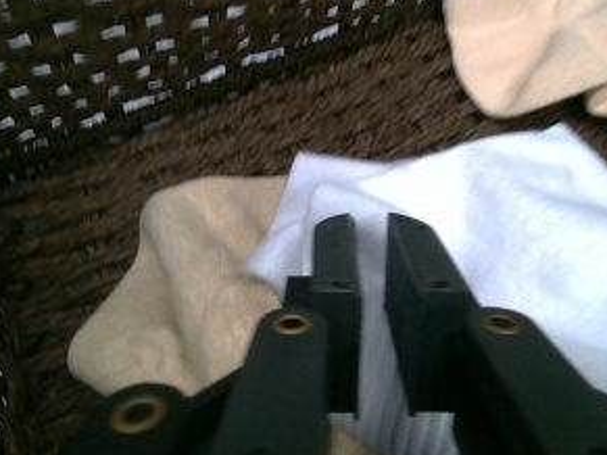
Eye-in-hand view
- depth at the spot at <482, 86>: 0.179 m.
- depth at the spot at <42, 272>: 0.163 m.
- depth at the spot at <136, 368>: 0.125 m.
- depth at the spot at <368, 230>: 0.100 m.
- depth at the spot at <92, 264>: 0.163 m.
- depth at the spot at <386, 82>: 0.187 m.
